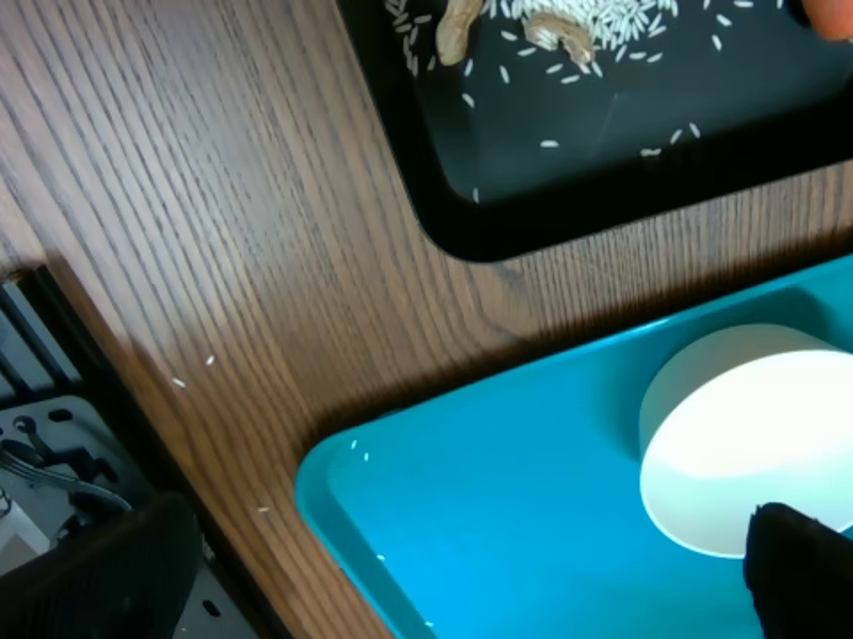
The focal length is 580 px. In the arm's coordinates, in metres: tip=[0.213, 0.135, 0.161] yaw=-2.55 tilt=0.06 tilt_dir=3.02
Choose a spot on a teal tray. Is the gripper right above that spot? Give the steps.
Teal tray: at (470, 504)
Going straight down, the gripper lands at: (457, 228)
Offset right in the picture ≈ 0.007 m
Offset up in the picture ≈ -0.173 m
Picture right, in the arm's axes = (cos(yaw), sin(yaw)) = (cos(-2.55), sin(-2.55)) = (-0.830, -0.558)
Picture up, in the arm's axes = (-sin(yaw), cos(yaw)) = (0.558, -0.830)
Move = offset right × picture right + offset up × picture up = 0.007 × (-0.830, -0.558) + (-0.173) × (0.558, -0.830) = (-0.102, 0.140) m
Target = tip + move = (0.213, 0.135) + (-0.102, 0.140) = (0.111, 0.275) m
Distance to move = √((-0.102)² + 0.140²) = 0.173 m
Lined up (within 0.02 m)? 0.173 ≥ 0.02, so no
